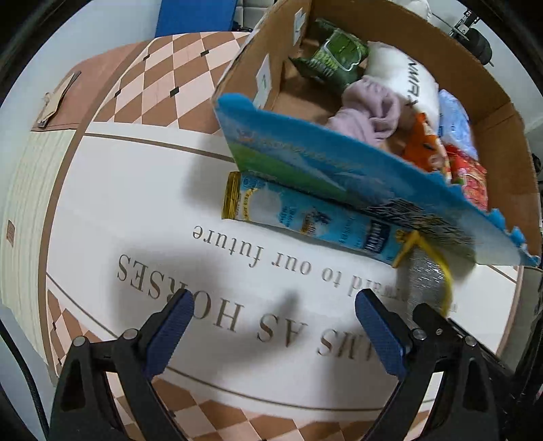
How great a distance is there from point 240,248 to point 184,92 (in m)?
0.17

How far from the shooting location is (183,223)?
15.6cm

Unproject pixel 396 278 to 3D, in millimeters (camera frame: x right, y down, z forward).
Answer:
(106, 42, 155)

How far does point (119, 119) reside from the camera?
0.551 feet

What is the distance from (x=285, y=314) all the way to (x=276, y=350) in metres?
0.03

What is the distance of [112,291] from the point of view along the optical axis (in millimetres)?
147

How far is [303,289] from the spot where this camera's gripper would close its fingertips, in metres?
0.03

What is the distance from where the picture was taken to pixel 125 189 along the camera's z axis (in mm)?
158

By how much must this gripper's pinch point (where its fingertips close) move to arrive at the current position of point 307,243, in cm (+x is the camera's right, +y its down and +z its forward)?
(2.6, -2.5, 2.6)

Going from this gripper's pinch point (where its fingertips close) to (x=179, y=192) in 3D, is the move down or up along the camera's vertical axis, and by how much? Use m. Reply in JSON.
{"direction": "up", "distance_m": 0.066}

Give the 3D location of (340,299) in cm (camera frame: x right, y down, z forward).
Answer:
(5.3, 5.4, 15.2)

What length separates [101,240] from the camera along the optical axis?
0.499ft

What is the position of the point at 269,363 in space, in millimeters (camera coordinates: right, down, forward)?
(-3, 108, 145)

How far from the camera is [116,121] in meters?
0.17

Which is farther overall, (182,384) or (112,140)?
(112,140)

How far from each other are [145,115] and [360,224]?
236mm

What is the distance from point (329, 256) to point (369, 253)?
34 millimetres

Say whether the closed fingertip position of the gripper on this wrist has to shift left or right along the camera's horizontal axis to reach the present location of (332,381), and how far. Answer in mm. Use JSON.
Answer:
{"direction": "right", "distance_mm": 52}

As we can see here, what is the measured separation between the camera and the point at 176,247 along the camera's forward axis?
0.504ft

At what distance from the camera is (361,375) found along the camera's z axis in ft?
0.47

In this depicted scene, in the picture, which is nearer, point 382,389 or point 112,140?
point 382,389

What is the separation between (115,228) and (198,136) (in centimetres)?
11.5

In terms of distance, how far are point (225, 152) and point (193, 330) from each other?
14.9 centimetres

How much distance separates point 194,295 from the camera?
150 mm
